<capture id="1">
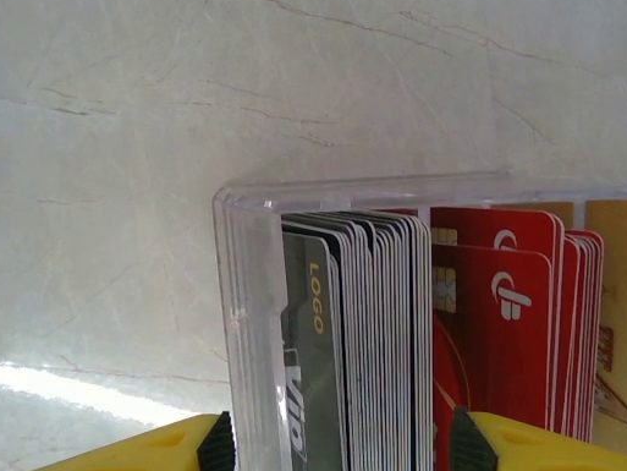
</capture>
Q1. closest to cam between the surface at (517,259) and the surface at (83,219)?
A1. The surface at (517,259).

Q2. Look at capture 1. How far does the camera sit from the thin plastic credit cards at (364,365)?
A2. 101 mm.

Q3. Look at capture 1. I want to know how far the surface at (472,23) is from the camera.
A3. 151 mm.

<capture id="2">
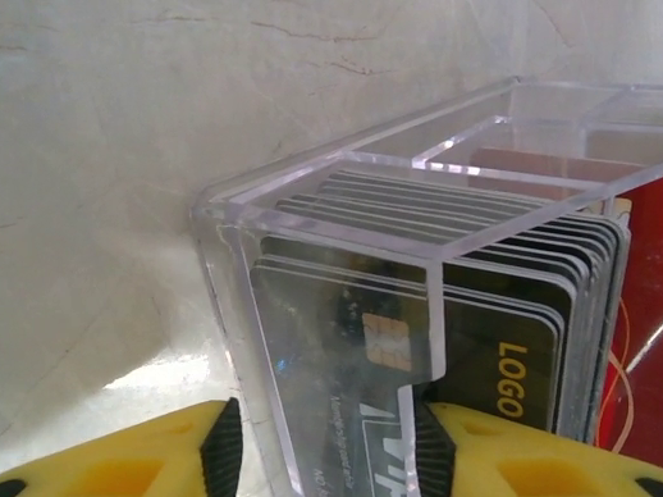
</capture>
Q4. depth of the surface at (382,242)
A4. 78 mm.

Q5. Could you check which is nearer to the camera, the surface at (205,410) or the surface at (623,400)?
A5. The surface at (205,410).

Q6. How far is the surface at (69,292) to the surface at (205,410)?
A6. 32 mm.

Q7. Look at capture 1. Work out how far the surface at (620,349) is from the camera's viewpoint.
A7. 106 mm.

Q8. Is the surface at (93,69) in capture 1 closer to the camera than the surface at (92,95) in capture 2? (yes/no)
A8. No.

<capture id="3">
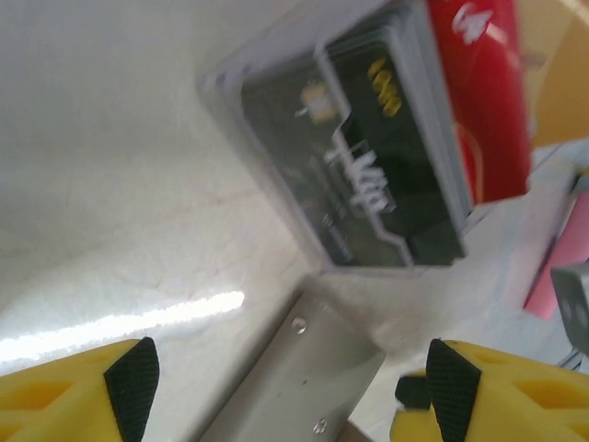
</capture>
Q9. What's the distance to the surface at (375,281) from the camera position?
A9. 211 mm.

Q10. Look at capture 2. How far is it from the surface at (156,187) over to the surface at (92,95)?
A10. 19 mm.

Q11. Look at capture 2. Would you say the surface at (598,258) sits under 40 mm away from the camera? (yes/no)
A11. No.

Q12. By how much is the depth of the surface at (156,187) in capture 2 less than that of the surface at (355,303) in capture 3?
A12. 115 mm.

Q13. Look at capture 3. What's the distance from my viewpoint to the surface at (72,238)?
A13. 113 mm.

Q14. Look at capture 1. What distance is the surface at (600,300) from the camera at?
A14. 100 mm.

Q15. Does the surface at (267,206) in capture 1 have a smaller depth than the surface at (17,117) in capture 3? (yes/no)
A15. No.

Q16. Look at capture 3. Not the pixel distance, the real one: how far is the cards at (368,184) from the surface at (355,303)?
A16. 98 mm.

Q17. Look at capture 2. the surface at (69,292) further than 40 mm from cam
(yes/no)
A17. Yes.

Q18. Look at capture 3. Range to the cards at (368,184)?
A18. 128 mm.

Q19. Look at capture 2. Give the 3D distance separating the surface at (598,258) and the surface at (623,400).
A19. 56 mm.

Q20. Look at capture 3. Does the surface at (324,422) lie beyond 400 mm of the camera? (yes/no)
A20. No.

